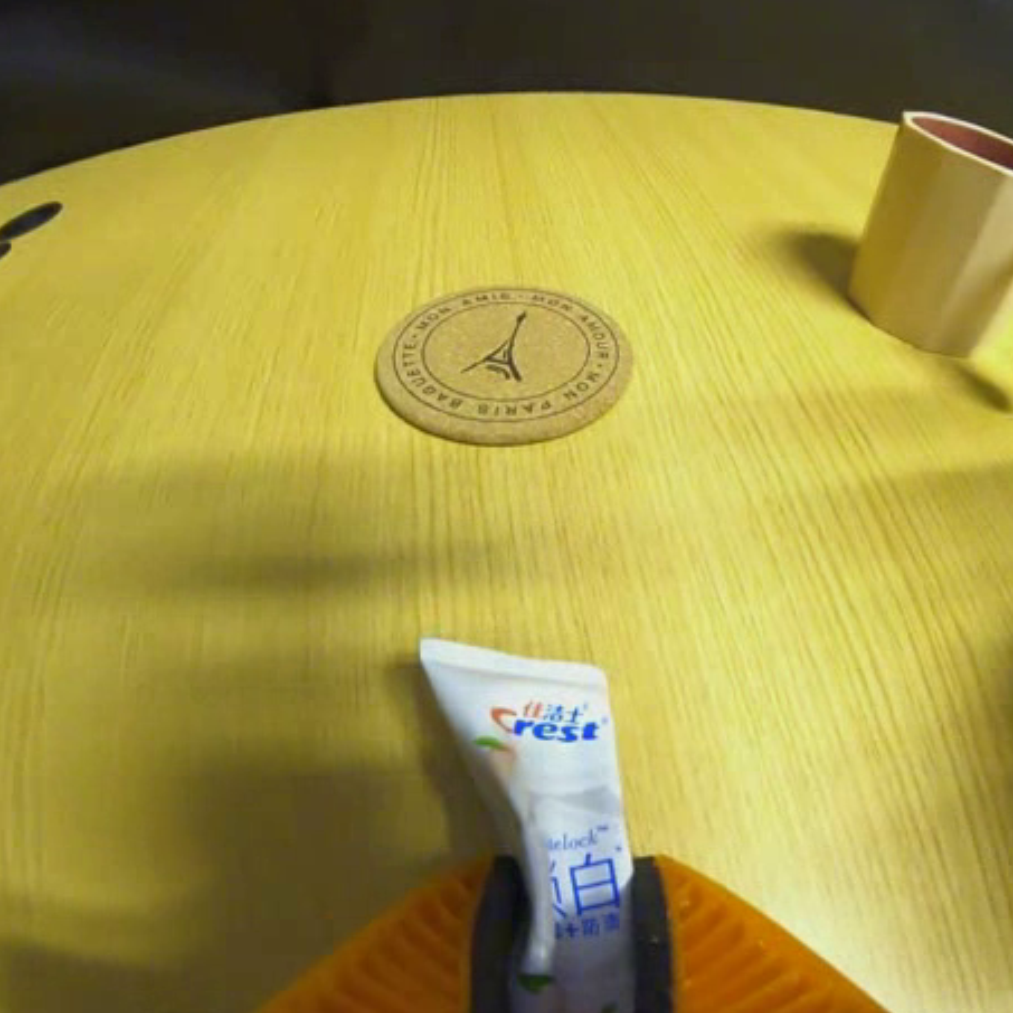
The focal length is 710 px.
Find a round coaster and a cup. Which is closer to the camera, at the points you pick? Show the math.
Round coaster: pixel (508, 361), depth ~ 24.5 cm
Cup: pixel (976, 204), depth ~ 20.9 cm
Comparison: 20.9 < 24.5
Closer to the camera: cup
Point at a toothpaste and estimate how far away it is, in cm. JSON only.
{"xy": [528, 707], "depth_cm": 14.0}
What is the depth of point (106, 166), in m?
0.352
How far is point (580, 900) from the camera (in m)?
0.116
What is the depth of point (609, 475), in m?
0.220
